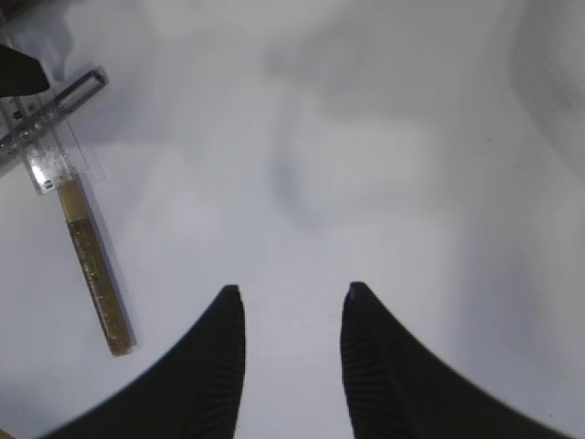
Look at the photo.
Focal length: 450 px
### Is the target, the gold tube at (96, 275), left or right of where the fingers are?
left

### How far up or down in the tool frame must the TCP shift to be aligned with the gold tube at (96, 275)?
3.9 inches down

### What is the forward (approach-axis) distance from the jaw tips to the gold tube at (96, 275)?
approx. 6.4 inches

